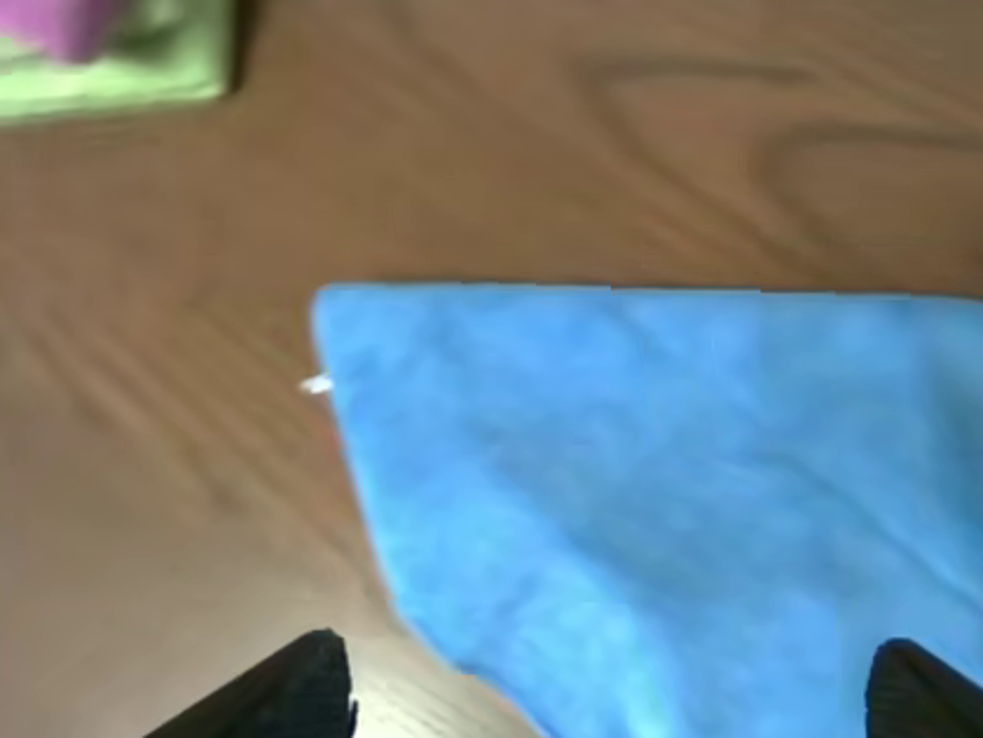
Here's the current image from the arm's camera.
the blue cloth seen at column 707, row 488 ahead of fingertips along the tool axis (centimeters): 18.1
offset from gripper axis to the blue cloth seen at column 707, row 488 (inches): right 1.5, then down 2.9
